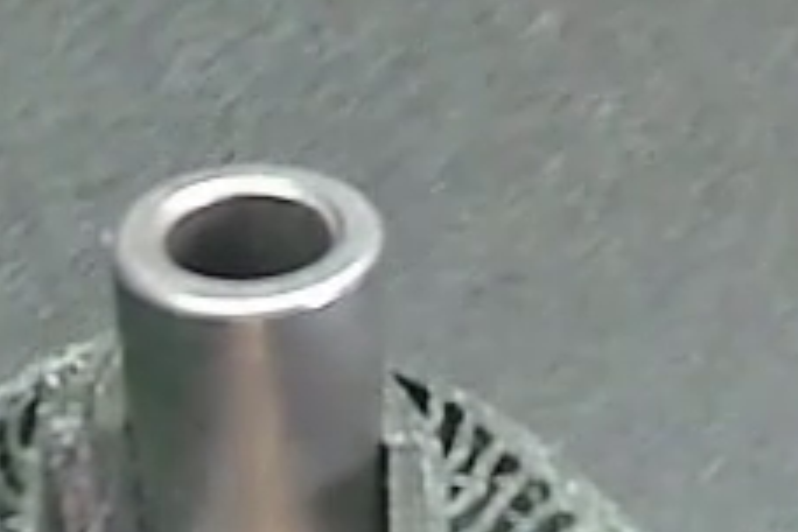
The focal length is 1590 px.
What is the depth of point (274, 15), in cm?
20.1
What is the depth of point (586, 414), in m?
0.21
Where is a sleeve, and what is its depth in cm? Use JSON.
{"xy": [243, 470], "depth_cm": 11.2}
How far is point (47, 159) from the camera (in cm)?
18.3
